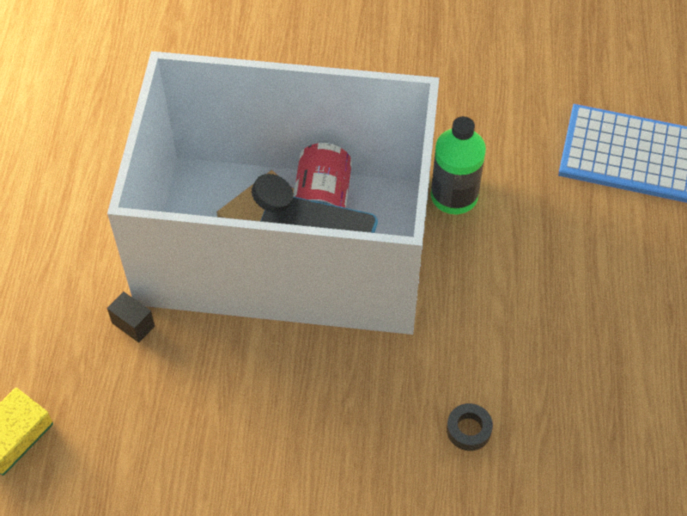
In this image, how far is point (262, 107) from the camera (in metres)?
1.655

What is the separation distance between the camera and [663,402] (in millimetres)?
1571

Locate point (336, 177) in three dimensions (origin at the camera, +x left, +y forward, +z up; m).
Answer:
(0.010, 1.652, 0.109)

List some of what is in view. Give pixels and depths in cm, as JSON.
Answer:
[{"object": "bottle", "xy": [458, 168], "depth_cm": 163.4}]

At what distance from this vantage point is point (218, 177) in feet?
5.769

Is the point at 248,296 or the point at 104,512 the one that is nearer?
the point at 104,512

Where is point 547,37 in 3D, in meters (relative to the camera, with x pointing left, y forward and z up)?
(-0.320, 1.905, 0.345)

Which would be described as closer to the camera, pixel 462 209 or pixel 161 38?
pixel 462 209

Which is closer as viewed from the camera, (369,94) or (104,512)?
(104,512)

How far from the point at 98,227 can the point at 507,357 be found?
59.9 cm

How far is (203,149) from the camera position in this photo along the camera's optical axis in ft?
5.747

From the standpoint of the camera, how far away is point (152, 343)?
161.8 centimetres

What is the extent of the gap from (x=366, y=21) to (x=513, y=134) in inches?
12.30

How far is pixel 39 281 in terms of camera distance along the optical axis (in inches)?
65.71

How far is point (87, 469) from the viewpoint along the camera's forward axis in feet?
4.996

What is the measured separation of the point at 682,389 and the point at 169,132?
30.68 inches

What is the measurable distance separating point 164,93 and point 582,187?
609mm

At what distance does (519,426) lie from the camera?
1.554 m
